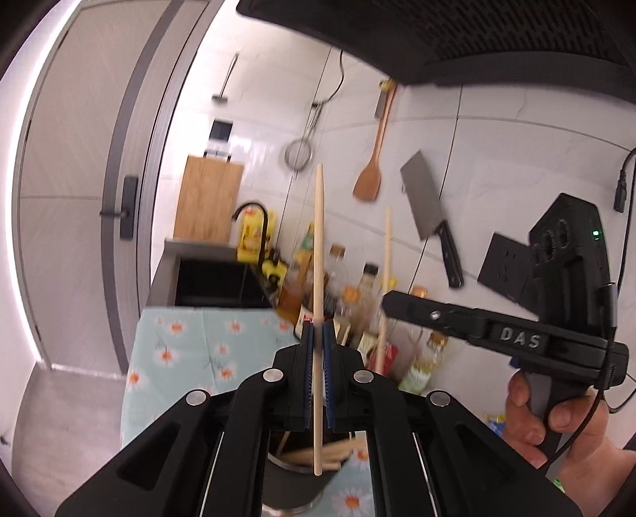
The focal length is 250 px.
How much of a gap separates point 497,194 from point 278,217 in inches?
37.50

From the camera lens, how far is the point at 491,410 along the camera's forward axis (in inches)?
11.09

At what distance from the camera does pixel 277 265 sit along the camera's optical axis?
3.329ft

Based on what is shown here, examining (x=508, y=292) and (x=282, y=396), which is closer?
(x=282, y=396)

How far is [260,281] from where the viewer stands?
90.9cm

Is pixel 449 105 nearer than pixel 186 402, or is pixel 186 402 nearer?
pixel 186 402

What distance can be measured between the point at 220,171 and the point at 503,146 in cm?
97.9

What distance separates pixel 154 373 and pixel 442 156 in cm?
71.2

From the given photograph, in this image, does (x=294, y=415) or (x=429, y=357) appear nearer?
(x=294, y=415)

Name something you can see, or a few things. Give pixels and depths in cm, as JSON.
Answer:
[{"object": "upright chopstick", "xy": [319, 239], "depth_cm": 13.5}]

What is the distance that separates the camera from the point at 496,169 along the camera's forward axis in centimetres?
32.6

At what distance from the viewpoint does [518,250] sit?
28.9 centimetres

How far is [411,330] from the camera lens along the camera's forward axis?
42.6 centimetres

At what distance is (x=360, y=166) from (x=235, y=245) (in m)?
0.688

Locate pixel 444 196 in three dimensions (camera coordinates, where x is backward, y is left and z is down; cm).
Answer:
(-42.7, -24.6, -12.2)

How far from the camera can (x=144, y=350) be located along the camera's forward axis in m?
0.400

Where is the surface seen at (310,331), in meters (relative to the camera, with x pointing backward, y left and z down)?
(-0.111, 0.004, 0.034)

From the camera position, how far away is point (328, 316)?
0.575 metres
